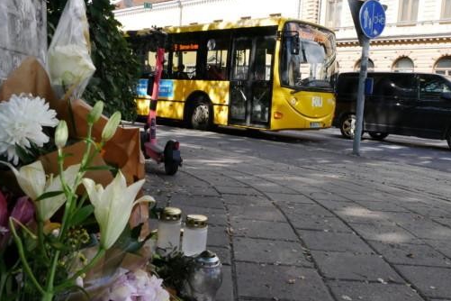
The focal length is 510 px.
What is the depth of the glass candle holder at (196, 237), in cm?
211.1
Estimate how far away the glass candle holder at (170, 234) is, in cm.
213.3
